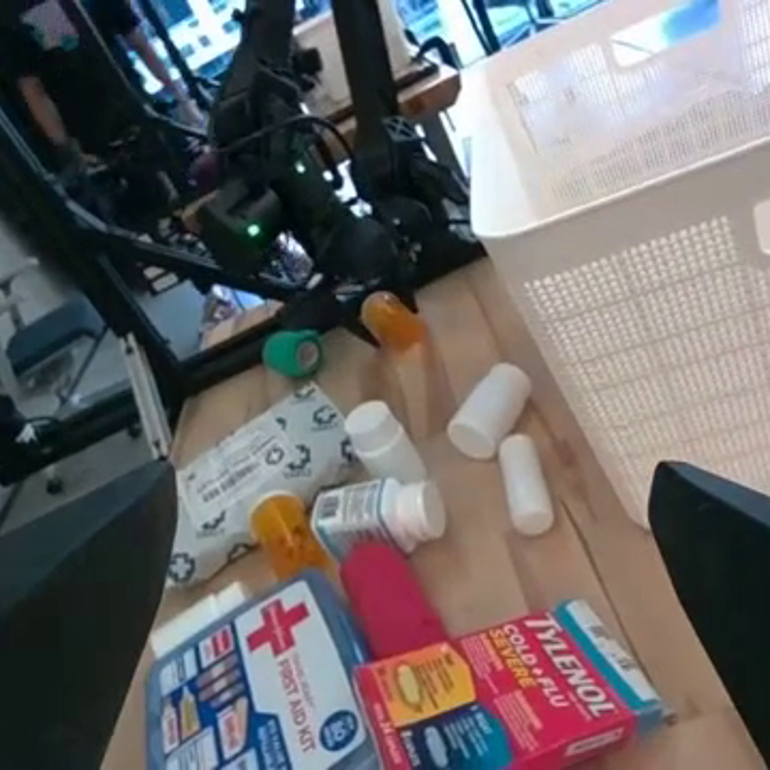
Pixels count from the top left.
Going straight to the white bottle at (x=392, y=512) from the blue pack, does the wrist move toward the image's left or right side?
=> Right
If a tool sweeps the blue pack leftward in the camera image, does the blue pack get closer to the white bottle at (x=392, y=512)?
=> No
